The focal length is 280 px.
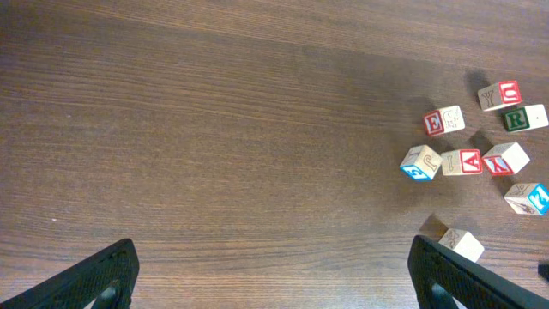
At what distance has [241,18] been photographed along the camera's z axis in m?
0.347

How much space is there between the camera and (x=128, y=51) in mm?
316

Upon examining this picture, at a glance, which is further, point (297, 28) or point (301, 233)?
point (297, 28)

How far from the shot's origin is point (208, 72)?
1.081ft

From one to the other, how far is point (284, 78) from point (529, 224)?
1.278 ft

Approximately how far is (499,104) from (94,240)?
51.4 cm

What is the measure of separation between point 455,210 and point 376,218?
0.373 feet

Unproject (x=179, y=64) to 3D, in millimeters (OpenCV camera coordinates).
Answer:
(-112, -106, 325)

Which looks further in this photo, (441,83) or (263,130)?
(441,83)

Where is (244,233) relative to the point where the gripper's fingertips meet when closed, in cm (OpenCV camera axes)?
(-3.3, 5.4, 21.4)

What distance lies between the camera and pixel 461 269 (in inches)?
2.77

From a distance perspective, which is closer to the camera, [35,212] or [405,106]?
[35,212]

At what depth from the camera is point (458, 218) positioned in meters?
0.360

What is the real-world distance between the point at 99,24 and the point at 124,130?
0.129 metres

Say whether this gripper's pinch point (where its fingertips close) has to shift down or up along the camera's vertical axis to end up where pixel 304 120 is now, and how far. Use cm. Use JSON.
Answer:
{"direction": "up", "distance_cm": 7.6}

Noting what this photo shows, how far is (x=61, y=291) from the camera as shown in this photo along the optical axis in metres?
0.063

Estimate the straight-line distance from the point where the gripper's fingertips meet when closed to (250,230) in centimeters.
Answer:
22.4

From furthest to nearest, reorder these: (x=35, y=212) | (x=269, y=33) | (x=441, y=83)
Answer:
1. (x=441, y=83)
2. (x=269, y=33)
3. (x=35, y=212)

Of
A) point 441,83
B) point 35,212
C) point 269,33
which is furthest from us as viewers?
point 441,83

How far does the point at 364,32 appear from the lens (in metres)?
0.376

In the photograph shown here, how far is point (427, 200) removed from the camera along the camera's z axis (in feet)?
1.169

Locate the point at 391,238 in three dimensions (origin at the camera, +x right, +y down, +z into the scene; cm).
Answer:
(14.2, 10.2, 34.0)

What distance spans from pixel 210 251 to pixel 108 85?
0.216 metres

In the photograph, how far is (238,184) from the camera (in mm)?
316

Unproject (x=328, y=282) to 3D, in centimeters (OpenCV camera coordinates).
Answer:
(6.0, 14.7, 31.8)

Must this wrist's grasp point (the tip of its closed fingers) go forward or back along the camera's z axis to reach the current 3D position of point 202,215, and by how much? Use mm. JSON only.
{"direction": "forward", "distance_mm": 209}

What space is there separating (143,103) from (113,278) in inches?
10.52
